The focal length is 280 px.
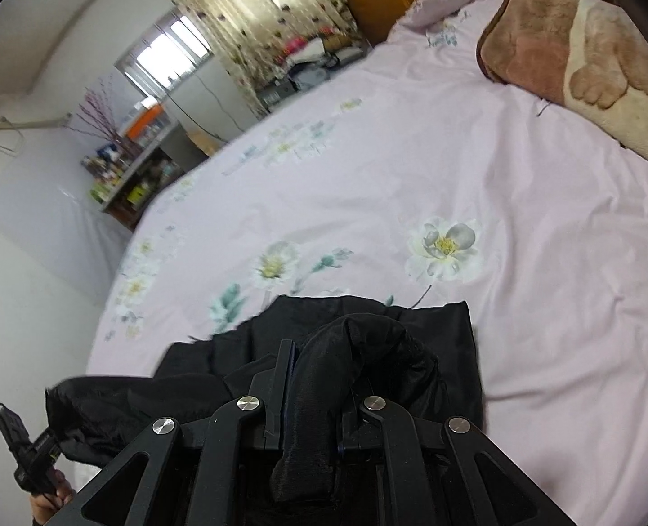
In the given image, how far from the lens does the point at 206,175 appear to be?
37.46 inches

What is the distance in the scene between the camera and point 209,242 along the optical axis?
2.008 feet

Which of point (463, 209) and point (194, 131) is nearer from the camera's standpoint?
point (463, 209)

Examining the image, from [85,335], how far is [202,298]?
1.215 m

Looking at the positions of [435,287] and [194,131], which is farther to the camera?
[194,131]

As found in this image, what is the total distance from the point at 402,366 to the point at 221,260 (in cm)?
49.1

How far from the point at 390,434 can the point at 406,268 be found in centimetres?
27.7

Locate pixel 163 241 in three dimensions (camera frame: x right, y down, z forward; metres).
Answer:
(-0.514, -0.075, 0.776)

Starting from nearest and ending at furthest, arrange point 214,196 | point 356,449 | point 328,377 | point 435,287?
point 356,449
point 328,377
point 435,287
point 214,196

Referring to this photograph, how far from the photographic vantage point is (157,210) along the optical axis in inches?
39.91

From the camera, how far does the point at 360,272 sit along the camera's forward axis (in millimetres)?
356

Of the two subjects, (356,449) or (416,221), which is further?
(416,221)

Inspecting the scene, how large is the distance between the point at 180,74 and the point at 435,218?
2009mm

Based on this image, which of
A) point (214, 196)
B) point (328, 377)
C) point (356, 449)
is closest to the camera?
point (356, 449)

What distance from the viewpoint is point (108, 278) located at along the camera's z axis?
1326mm

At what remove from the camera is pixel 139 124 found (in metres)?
1.393

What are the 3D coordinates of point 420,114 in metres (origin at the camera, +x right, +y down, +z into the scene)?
(0.205, -0.312, 0.492)

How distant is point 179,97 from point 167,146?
46.5 cm

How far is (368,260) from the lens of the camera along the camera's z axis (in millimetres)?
359

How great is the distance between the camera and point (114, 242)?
1479mm

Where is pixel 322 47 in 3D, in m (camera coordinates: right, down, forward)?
(0.014, -1.226, 1.216)

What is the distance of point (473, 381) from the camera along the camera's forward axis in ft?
0.616

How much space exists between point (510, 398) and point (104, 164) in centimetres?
237.5
